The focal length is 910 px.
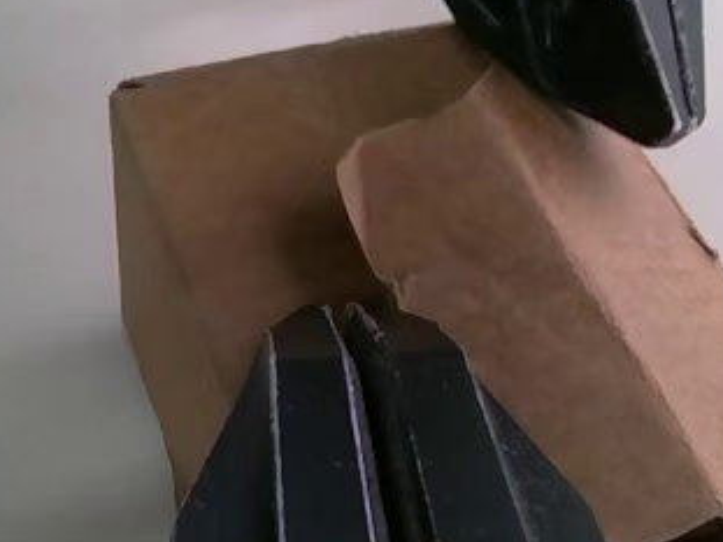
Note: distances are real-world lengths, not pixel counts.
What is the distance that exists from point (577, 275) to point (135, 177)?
0.185ft

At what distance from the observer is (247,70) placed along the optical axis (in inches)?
4.91

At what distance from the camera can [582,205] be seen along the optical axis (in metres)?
0.108

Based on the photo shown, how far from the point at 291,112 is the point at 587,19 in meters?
0.038

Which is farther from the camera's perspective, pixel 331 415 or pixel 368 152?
pixel 368 152

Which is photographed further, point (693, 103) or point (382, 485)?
point (693, 103)

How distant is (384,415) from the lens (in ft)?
0.258

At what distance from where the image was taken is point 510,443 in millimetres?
75

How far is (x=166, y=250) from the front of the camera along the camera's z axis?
0.111 m

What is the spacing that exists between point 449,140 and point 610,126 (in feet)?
0.077

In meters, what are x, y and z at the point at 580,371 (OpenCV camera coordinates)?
(0.023, 0.010, 0.097)

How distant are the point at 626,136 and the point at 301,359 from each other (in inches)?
2.25

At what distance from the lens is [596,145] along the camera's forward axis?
0.390 feet

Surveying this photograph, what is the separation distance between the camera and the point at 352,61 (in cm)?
12.7

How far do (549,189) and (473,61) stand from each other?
0.109ft

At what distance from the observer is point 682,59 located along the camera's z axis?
114 millimetres

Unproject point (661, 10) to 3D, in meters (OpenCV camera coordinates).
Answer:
(0.035, -0.031, 0.112)

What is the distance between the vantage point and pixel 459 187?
10.5 cm

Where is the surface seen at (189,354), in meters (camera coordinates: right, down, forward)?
(-0.022, 0.011, 0.115)

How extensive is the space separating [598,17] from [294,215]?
0.143 feet
